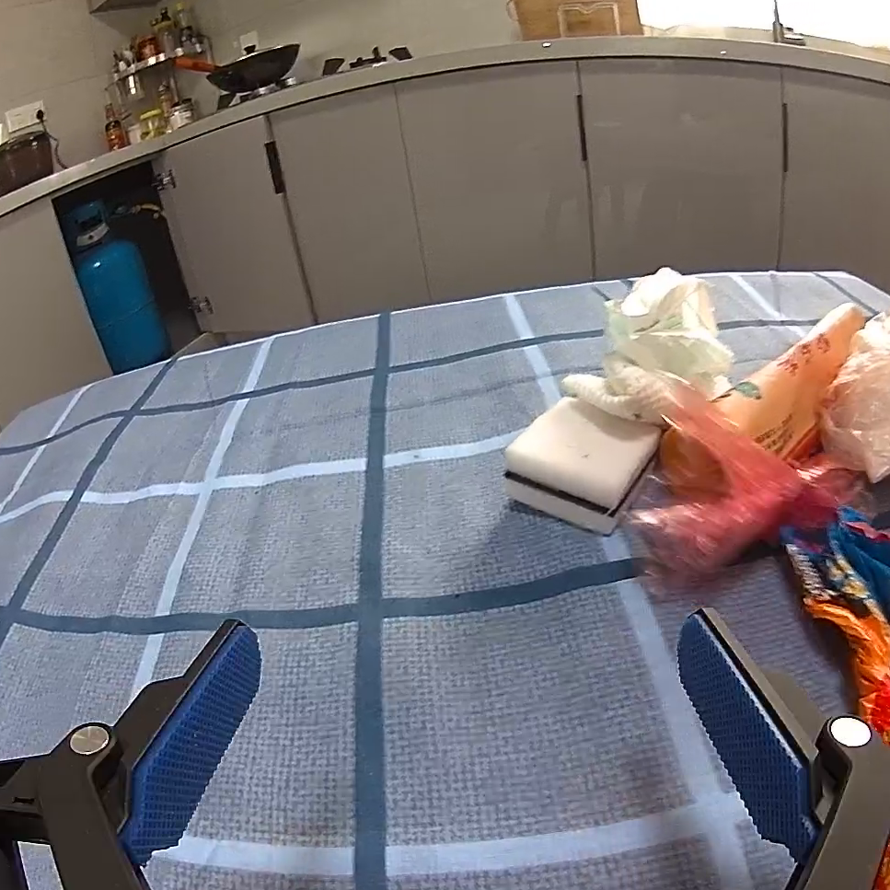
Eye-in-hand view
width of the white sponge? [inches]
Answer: 2.3 inches.
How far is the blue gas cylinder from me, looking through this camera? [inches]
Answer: 58.6 inches.
